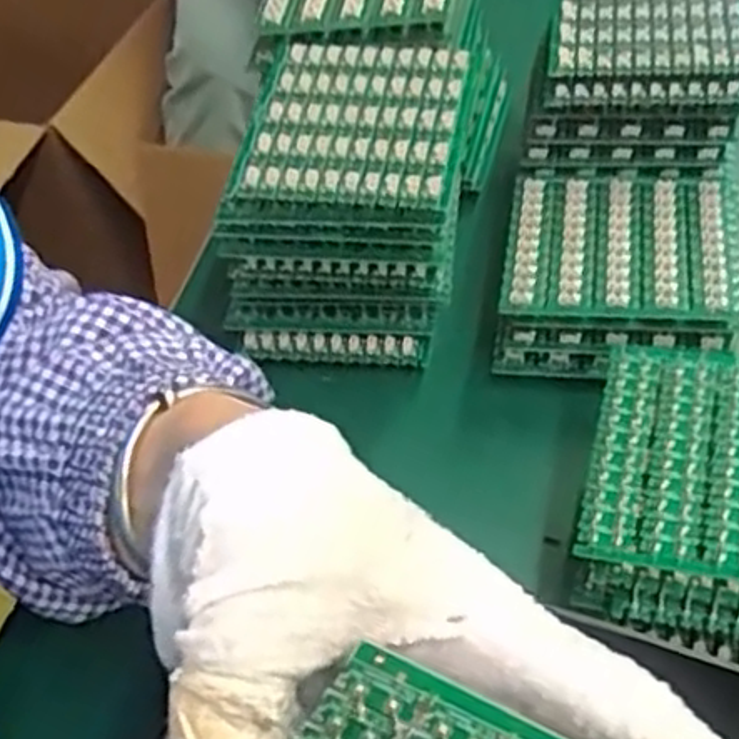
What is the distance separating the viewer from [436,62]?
0.398 metres

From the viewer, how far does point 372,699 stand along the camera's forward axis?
0.177m

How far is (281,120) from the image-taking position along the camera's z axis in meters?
0.387

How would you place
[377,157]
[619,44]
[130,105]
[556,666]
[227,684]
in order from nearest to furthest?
[227,684] < [556,666] < [377,157] < [619,44] < [130,105]

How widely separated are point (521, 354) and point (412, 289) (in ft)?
0.168

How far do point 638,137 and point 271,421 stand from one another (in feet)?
0.858

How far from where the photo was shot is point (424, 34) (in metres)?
0.420

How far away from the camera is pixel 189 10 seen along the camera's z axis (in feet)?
3.642

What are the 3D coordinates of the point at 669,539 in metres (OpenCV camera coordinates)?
(0.086, 0.049, 0.286)

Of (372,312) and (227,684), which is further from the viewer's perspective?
(372,312)

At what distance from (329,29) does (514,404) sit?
17.8 cm

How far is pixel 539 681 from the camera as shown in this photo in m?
0.201

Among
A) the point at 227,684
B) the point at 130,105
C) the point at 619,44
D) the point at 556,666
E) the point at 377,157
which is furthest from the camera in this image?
the point at 130,105

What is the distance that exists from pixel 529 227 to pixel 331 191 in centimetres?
9.0

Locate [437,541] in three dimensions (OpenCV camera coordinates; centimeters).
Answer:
(1.5, 3.7, 21.4)

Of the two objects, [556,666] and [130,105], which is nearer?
[556,666]

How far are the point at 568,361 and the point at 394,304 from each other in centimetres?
7.3

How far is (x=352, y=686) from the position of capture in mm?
176

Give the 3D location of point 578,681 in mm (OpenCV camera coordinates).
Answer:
(42, 63, 202)

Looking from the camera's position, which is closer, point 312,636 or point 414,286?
point 312,636

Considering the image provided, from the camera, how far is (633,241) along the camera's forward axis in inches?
15.65

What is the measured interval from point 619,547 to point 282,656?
5.41 inches

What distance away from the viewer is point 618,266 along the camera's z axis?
388 mm
